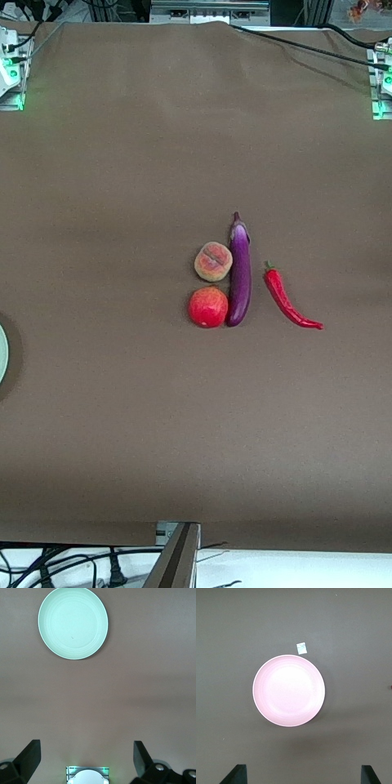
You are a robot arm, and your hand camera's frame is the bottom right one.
Up or down in image to aim the jaws at the small paper tag at (300, 648) = up
the small paper tag at (300, 648) side relative to gripper (left/right) = left
